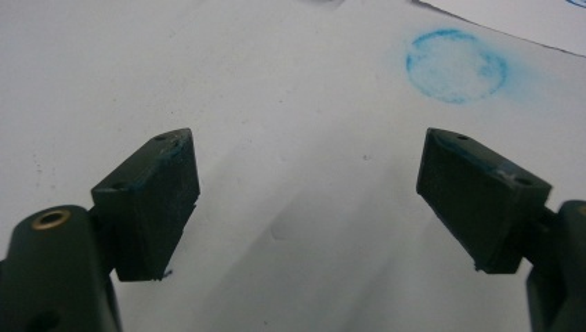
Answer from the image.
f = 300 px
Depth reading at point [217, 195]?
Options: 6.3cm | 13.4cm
13.4cm

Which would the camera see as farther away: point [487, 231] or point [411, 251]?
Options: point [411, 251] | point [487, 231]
point [411, 251]

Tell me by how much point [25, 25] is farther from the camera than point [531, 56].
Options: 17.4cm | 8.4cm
8.4cm

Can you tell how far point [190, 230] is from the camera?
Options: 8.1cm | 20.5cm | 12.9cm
12.9cm

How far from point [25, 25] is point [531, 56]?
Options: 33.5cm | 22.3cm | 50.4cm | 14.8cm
33.5cm

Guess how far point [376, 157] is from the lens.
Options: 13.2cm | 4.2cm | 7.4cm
13.2cm

